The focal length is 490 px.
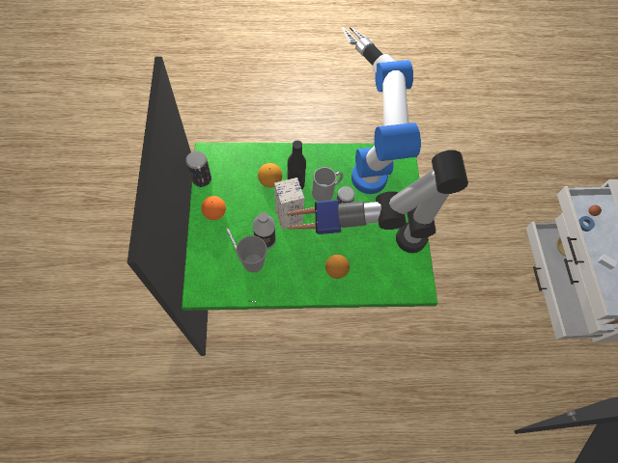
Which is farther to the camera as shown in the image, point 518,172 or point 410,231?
point 518,172

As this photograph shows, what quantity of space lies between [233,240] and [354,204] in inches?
16.98

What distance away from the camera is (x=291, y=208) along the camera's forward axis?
1.48 metres

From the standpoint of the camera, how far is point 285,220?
5.062 feet

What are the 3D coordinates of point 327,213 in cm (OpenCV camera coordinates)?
(5.3, -5.0, 138.7)

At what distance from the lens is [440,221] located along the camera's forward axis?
239.7cm

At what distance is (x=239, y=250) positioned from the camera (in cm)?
147.3

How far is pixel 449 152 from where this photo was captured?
1.21m

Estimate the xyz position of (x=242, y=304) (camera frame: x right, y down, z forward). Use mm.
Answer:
(-199, 220, 1484)

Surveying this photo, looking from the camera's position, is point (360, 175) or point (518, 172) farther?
point (518, 172)

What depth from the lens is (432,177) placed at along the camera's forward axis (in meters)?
1.23

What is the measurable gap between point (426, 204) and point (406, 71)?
1.589 feet

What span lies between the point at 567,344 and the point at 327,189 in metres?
1.38

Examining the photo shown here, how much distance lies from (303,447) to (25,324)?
50.42 inches

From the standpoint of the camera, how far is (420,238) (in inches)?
60.42

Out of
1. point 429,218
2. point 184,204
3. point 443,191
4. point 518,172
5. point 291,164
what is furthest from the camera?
point 518,172

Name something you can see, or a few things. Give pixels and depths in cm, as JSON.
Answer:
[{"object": "cup", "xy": [252, 253], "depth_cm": 154.4}, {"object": "can", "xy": [198, 169], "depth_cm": 154.6}, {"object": "box", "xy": [289, 202], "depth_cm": 144.1}, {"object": "bottle", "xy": [296, 164], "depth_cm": 151.7}]

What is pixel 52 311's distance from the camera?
2127 mm
